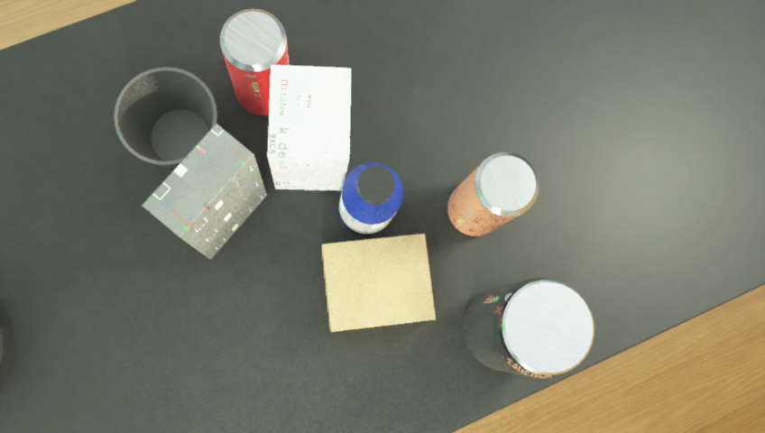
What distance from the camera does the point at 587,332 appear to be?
595 millimetres

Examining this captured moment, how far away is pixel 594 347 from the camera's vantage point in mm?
741

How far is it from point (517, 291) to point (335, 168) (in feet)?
0.589

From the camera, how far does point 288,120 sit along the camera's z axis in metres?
0.605

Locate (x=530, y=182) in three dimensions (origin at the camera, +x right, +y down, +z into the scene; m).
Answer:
(0.119, -0.027, 0.621)

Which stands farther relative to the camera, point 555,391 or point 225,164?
point 555,391

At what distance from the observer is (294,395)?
710 mm

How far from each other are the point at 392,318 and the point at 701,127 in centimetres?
37.5

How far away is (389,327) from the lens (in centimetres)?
72.7

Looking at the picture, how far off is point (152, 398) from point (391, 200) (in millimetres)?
285

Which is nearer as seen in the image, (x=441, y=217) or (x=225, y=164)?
(x=225, y=164)

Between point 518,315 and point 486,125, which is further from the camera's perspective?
point 486,125

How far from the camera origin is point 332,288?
693 mm

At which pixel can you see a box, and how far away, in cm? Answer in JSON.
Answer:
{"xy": [377, 282], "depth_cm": 69.8}

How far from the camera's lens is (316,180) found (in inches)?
27.37

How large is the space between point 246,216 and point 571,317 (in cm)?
31.1

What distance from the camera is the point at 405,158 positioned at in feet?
2.469

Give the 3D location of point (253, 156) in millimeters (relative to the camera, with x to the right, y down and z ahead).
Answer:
(-95, -44, 569)
